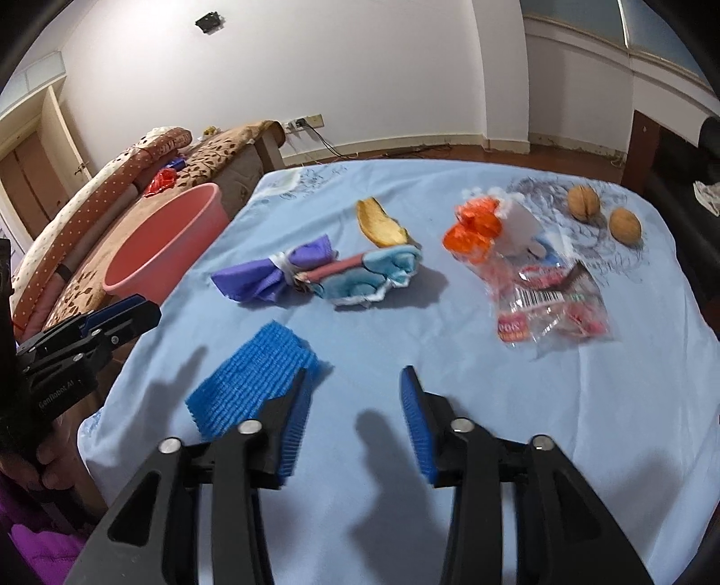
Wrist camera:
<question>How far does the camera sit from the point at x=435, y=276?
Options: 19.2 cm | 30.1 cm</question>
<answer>19.2 cm</answer>
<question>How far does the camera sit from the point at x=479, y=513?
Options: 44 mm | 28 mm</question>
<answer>44 mm</answer>
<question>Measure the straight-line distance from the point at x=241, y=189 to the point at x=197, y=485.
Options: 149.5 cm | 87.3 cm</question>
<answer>87.3 cm</answer>
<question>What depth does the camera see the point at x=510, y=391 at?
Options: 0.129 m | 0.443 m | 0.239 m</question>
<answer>0.129 m</answer>
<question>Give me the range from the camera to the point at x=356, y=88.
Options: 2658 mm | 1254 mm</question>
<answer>1254 mm</answer>
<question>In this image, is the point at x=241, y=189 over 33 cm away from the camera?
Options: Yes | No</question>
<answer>Yes</answer>
